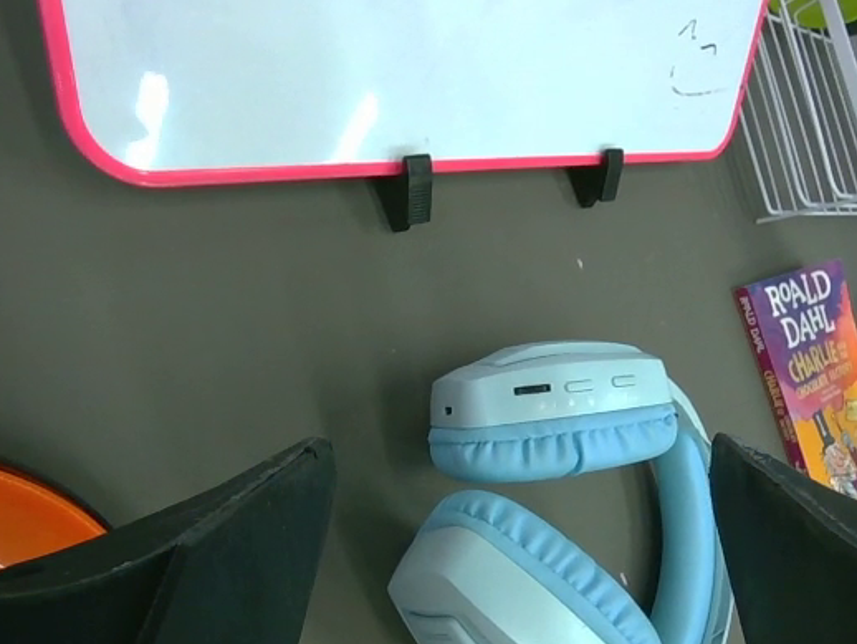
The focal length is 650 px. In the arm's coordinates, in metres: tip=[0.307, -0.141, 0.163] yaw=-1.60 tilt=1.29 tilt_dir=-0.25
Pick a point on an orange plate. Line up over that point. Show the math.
Orange plate: pixel (27, 520)
Going straight down, the gripper lands at: (303, 514)
Gap right in the picture ~ -0.090 m
Gap up in the picture ~ -0.012 m
Picture right, in the arm's axes = (cos(yaw), sin(yaw)) = (cos(-1.60), sin(-1.60)) = (-0.029, -1.000)
Picture up, in the arm's axes = (-sin(yaw), cos(yaw)) = (1.000, -0.029)
Move = gap right * picture right + gap up * picture up = -0.090 * (-0.029, -1.000) + (-0.012) * (1.000, -0.029) = (-0.009, 0.090) m
New position = tip + move = (0.307, -0.141) + (-0.009, 0.090) = (0.298, -0.051) m
Distance to move = sqrt((-0.009)**2 + 0.090**2) = 0.090 m
Lined up to begin with (within 0.02 m)? 0.090 >= 0.02, so no
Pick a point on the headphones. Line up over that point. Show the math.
Headphones: pixel (541, 641)
Going straight down, the gripper lands at: (303, 514)
Gap right in the picture ~ 0.056 m
Gap up in the picture ~ -0.044 m
Picture right, in the arm's axes = (cos(yaw), sin(yaw)) = (cos(-1.60), sin(-1.60)) = (-0.029, -1.000)
Picture up, in the arm's axes = (-sin(yaw), cos(yaw)) = (1.000, -0.029)
Move = gap right * picture right + gap up * picture up = 0.056 * (-0.029, -1.000) + (-0.044) * (1.000, -0.029) = (-0.046, -0.055) m
New position = tip + move = (0.307, -0.141) + (-0.046, -0.055) = (0.261, -0.196) m
Distance to move = sqrt((-0.046)**2 + (-0.055)**2) = 0.072 m
Lined up to begin with (within 0.02 m)? 0.072 >= 0.02, so no
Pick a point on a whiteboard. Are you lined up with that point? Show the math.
Whiteboard: pixel (199, 76)
Going straight down, the gripper lands at: (303, 514)
Gap right in the picture ~ -0.073 m
Gap up in the picture ~ 0.137 m
Picture right, in the arm's axes = (cos(yaw), sin(yaw)) = (cos(-1.60), sin(-1.60)) = (-0.029, -1.000)
Picture up, in the arm's axes = (-sin(yaw), cos(yaw)) = (1.000, -0.029)
Move = gap right * picture right + gap up * picture up = -0.073 * (-0.029, -1.000) + 0.137 * (1.000, -0.029) = (0.139, 0.069) m
New position = tip + move = (0.307, -0.141) + (0.139, 0.069) = (0.446, -0.072) m
Distance to move = sqrt(0.139**2 + 0.069**2) = 0.155 m
Lined up (within 0.02 m)? 0.155 >= 0.02, so no
